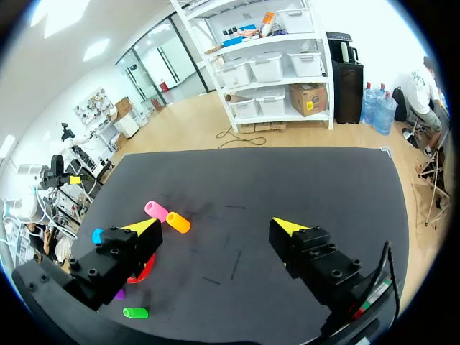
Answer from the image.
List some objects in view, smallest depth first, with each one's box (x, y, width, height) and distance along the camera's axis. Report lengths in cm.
- orange plastic cup: [166, 212, 25, 22], 28.8 cm
- pink plastic cup: [144, 201, 25, 22], 32.6 cm
- white plastic bin: [287, 50, 34, 27], 88.5 cm
- white plastic bin: [247, 52, 36, 30], 100.4 cm
- white metal shelf: [221, 68, 107, 25], 103.3 cm
- cardboard box: [290, 83, 37, 33], 112.1 cm
- white plastic bin: [216, 58, 36, 30], 115.5 cm
- white plastic bin: [256, 86, 30, 30], 129.1 cm
- white metal shelf: [234, 104, 95, 20], 134.3 cm
- cardboard box: [270, 121, 17, 11], 144.8 cm
- white plastic bin: [229, 89, 30, 30], 146.4 cm
- cardboard box: [255, 122, 15, 10], 156.0 cm
- cardboard box: [239, 124, 16, 10], 166.8 cm
- cardboard box: [115, 97, 17, 22], 319.5 cm
- cardboard box: [115, 133, 12, 17], 339.6 cm

